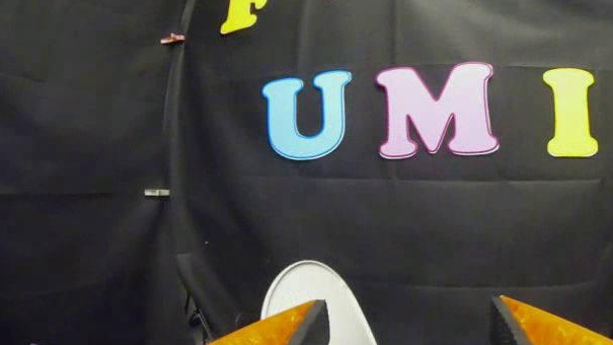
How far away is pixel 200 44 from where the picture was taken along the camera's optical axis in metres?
1.30

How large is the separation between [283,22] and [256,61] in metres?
0.19

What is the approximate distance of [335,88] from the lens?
101.6 cm

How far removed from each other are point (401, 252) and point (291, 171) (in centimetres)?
45.4

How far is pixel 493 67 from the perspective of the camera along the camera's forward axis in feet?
2.59

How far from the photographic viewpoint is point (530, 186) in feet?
2.47

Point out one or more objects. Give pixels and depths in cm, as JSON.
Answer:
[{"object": "black cloth wall", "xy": [413, 223], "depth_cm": 91.2}]

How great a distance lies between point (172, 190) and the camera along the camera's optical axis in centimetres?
130.9

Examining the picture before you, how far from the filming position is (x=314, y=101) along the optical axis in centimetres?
105.0

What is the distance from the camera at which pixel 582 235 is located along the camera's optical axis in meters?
0.68

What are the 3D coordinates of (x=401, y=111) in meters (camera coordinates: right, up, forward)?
(0.271, 0.206, 0.921)

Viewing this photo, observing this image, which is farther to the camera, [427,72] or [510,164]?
[427,72]

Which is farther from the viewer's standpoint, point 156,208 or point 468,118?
point 156,208

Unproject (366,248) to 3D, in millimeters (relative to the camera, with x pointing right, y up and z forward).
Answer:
(174, -266, 985)

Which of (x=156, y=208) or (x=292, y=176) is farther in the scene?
(x=156, y=208)

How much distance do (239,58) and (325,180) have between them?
2.086 feet

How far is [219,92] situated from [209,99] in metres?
0.06

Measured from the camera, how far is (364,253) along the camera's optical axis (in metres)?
0.99
